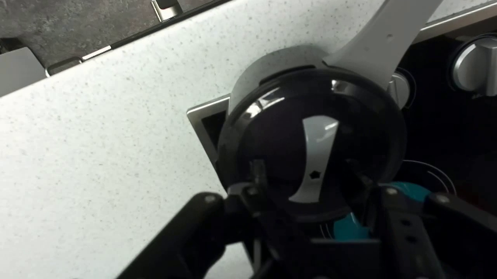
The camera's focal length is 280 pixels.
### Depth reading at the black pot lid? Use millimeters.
150

